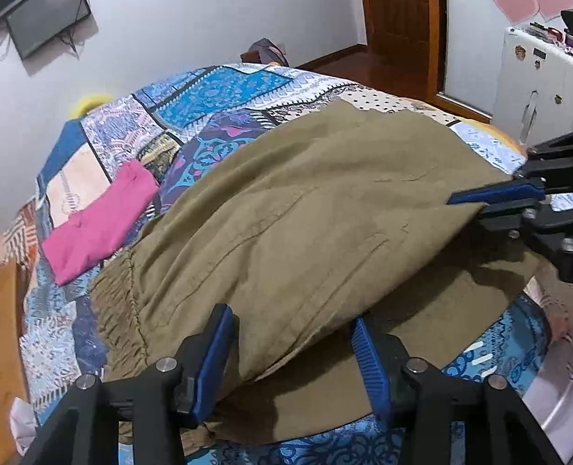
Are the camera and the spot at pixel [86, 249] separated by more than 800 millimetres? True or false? false
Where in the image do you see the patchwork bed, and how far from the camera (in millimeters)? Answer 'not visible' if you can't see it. [215, 93], 555 millimetres
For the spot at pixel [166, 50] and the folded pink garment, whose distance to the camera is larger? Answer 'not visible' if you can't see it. the spot at pixel [166, 50]
